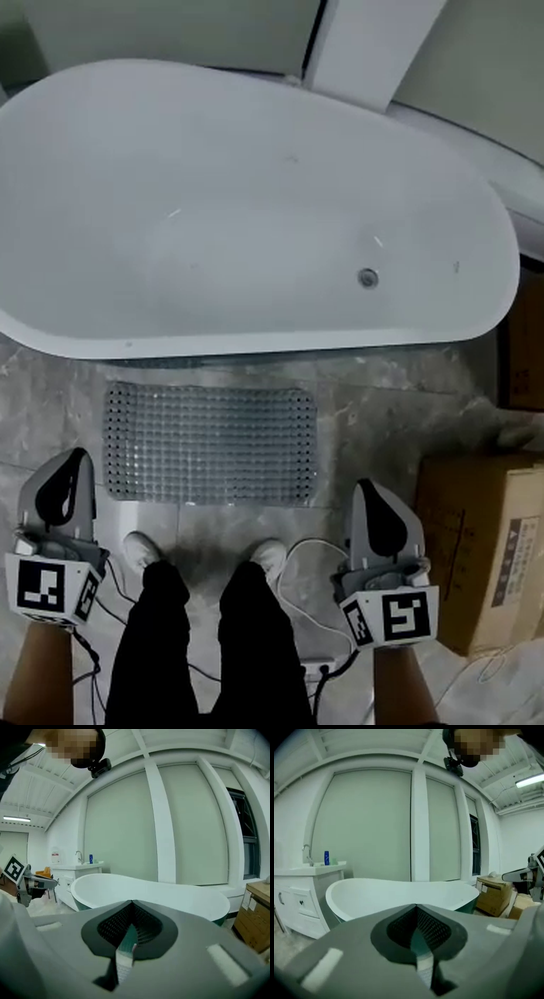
In this image, the spot at pixel <475, 807> is behind the spot at pixel <404, 814> by roughly twenty-six centimetres.
From the look of it, the spot at pixel <467, 800> is one hundred twenty-nine centimetres from the camera.
The distance between the lens and the spot at pixel <406, 875> is one hundred fourteen centimetres.
Between the spot at pixel <487, 836> and the spot at pixel <360, 812>, the lens is nearest to the spot at pixel <360, 812>.
The straight-line distance between the spot at pixel <404, 814> and the spot at pixel <475, 807> is one hundred eighty-five centimetres.
The distance from the camera to the spot at pixel <470, 879> comes out to one hundred nineteen centimetres.
The distance from the spot at pixel <360, 812> to the spot at pixel <467, 800> is two hundred twenty-three centimetres.
